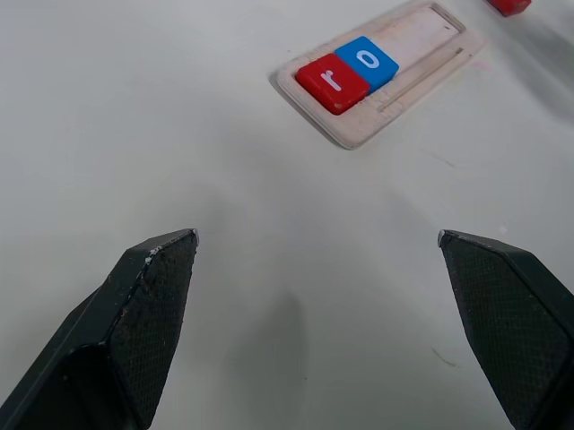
Query: does the camera sit more than 30 cm from the point at x=518, y=102
(yes/no)
Result: No
Query: I'd like to know the distance between the point at x=219, y=380 and the point at x=240, y=381. Use a full sentence.
Result: The distance separating the point at x=219, y=380 and the point at x=240, y=381 is roughly 0.7 cm.
Query: If I'm looking through this camera, how far away is the point at x=432, y=183? Use a full sentence.
Result: The distance from the camera to the point at x=432, y=183 is 18.1 cm.
Query: Is the point at x=388, y=64 or the point at x=240, y=381 the nearer one? Use a full sentence.
Result: The point at x=388, y=64 and the point at x=240, y=381 differ in depth, and the closer of them is the point at x=240, y=381.
Query: What's nearer the camera in this picture, the point at x=252, y=363 or the point at x=452, y=277? Use a full sentence.
Result: Of the point at x=252, y=363 and the point at x=452, y=277, the camera is closer to the point at x=452, y=277.
